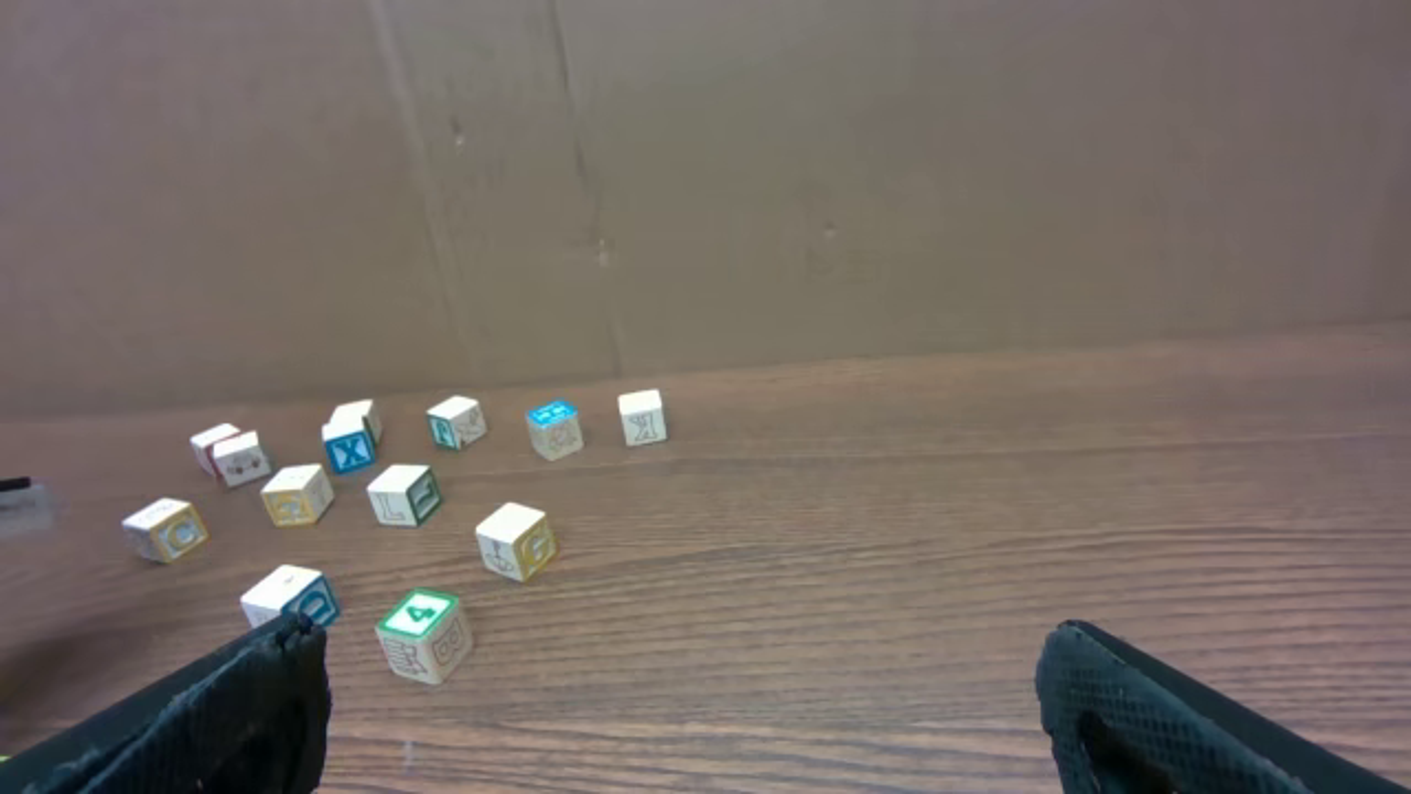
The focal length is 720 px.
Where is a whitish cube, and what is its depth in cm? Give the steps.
Location: (164, 528)
Endpoints: (151, 506), (180, 556)
Apparent span = √((180 - 151)² + (556 - 506)²) = 58 px
True span ≈ 3.8 cm
Distance from the camera = focal length · true span / apparent span = 720 · 3.8 / 58 = 47.2 cm
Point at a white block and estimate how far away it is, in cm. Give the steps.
Location: (516, 539)
Endpoints: (488, 568), (543, 513)
Apparent span = √((543 - 488)² + (568 - 513)²) = 78 px
True span ≈ 4.6 cm
Distance from the camera = focal length · true span / apparent span = 720 · 4.6 / 78 = 42.5 cm
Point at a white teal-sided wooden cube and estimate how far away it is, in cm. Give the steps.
Location: (424, 629)
Endpoints: (392, 671), (460, 603)
Apparent span = √((460 - 392)² + (671 - 603)²) = 96 px
True span ≈ 4.6 cm
Distance from the camera = focal length · true span / apparent span = 720 · 4.6 / 96 = 34.5 cm
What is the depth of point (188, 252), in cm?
66.4
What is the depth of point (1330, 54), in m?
0.491
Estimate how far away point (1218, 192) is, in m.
0.537
